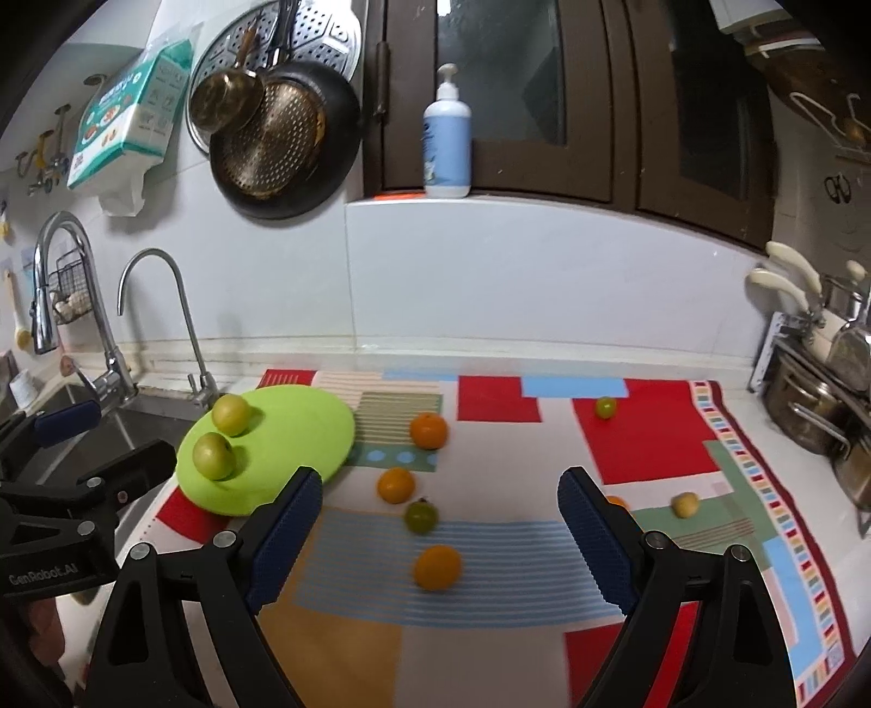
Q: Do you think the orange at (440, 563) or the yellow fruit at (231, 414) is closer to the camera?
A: Should be the orange.
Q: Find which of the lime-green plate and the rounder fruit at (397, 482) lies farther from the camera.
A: The lime-green plate, I'd say.
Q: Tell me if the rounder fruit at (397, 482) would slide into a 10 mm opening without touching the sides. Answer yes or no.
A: No
